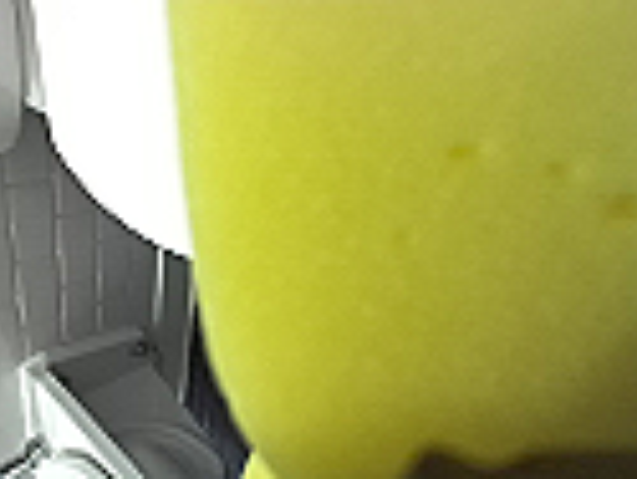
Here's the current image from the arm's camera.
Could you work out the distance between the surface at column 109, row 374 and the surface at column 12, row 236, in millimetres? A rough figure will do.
419 millimetres
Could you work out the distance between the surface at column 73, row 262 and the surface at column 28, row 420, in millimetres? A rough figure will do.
361 millimetres
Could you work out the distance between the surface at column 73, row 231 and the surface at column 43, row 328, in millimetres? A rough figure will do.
213 millimetres
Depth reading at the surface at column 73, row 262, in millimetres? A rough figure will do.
862 millimetres
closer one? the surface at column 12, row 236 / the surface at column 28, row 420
the surface at column 12, row 236
